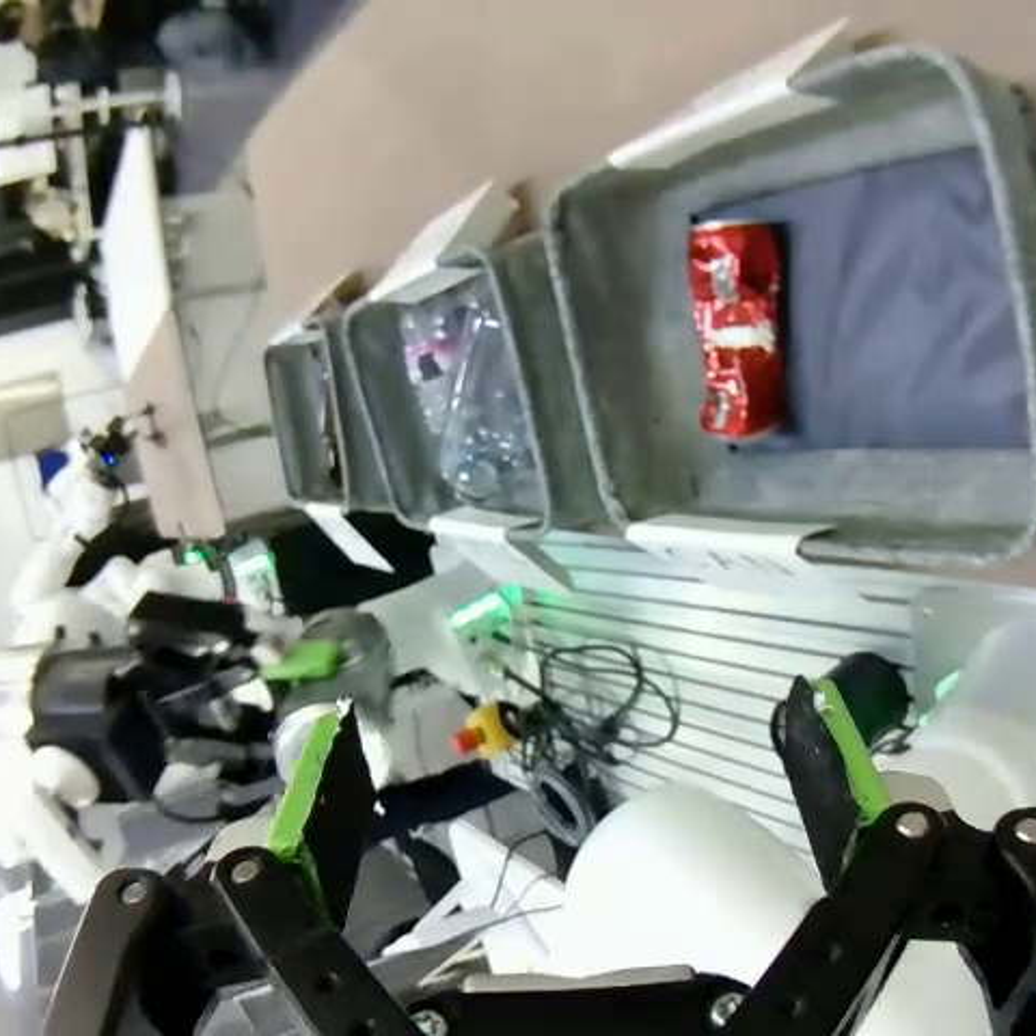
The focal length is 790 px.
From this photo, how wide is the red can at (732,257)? 1.9 in
